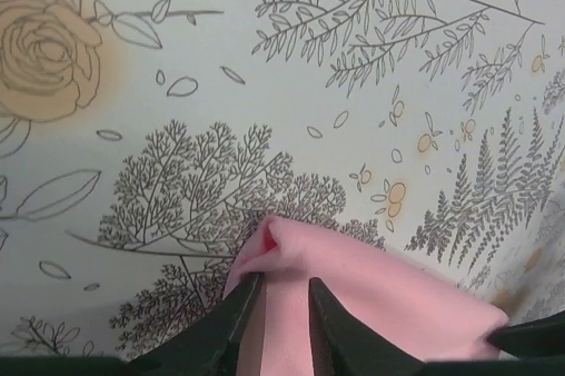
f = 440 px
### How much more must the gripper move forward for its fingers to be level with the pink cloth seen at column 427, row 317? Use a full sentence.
The axial distance from the jaws to the pink cloth seen at column 427, row 317 is 1.0 inches.

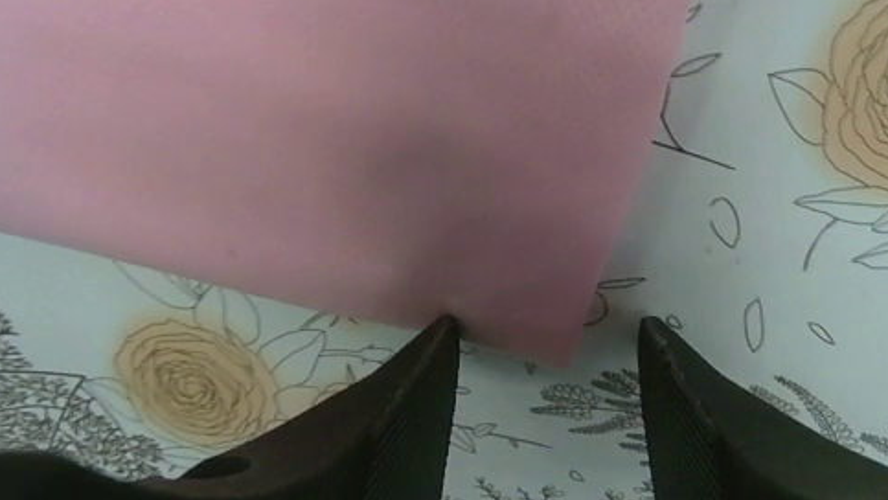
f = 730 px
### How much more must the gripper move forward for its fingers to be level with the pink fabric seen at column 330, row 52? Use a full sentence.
The axial distance from the jaws to the pink fabric seen at column 330, row 52 is 0.9 inches.

